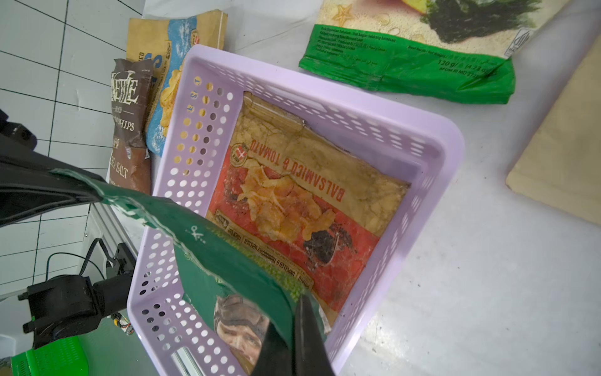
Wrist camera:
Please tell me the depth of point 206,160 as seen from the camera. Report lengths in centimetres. 28.4 cm, roughly.
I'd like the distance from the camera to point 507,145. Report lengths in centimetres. I'd estimate 15.7 cm.
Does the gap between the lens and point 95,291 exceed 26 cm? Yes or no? Yes
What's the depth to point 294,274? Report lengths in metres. Roughly 0.244 m.
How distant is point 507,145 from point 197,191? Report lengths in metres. I get 0.326 m.
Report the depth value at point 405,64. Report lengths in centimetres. It's roughly 17.9 cm from the lens.
